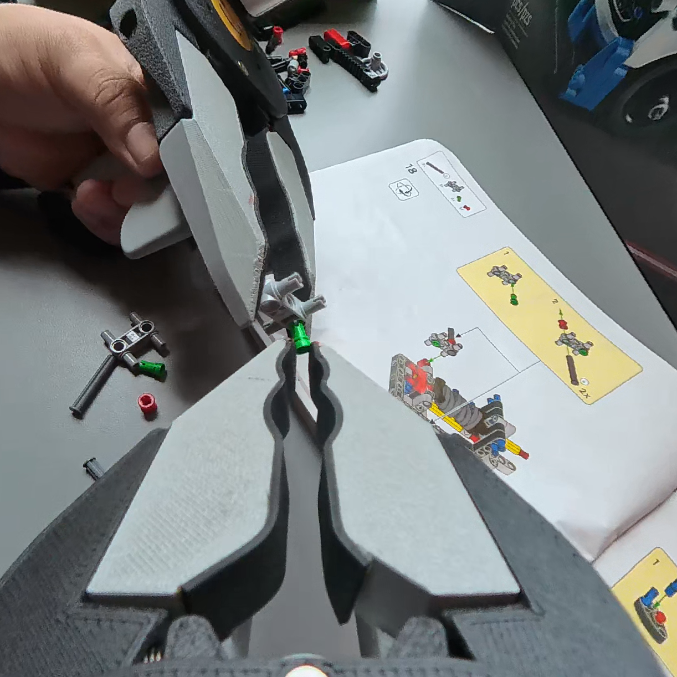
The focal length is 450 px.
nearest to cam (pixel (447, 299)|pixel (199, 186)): Pixel (199, 186).
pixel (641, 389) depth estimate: 9.9 in.
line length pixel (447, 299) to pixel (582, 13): 9.9 in.
